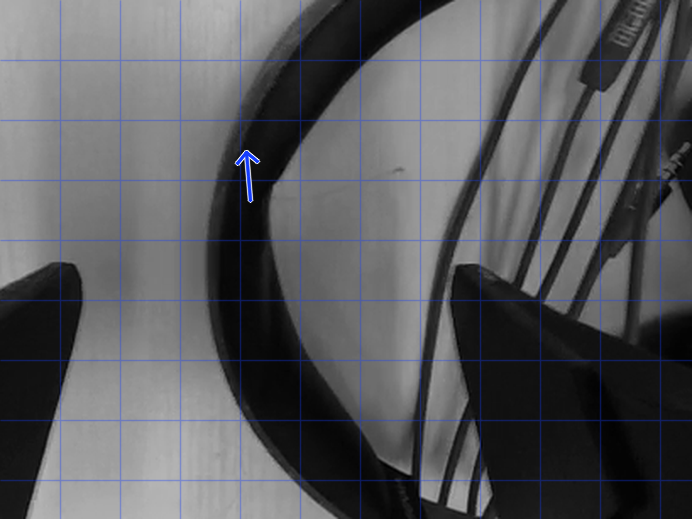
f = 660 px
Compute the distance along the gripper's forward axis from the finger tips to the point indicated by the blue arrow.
roughly 1.2cm
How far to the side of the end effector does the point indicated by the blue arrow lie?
0.3cm left
